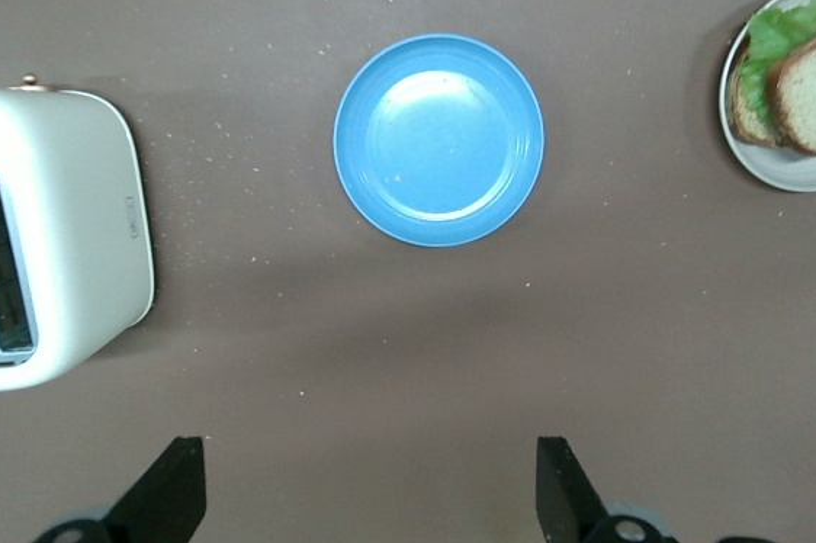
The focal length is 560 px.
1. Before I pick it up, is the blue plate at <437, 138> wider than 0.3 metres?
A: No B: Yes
A
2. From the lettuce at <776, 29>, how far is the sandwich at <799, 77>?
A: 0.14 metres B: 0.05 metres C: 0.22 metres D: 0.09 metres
B
